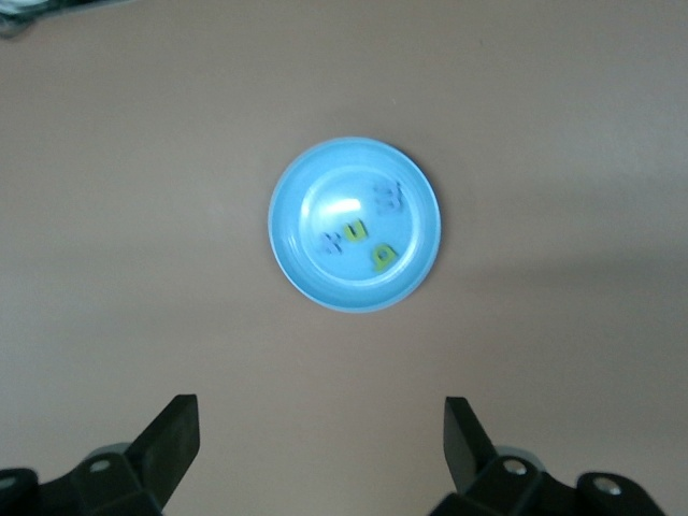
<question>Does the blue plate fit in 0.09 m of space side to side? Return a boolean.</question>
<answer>false</answer>
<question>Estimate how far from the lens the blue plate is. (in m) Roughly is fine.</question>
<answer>0.50</answer>
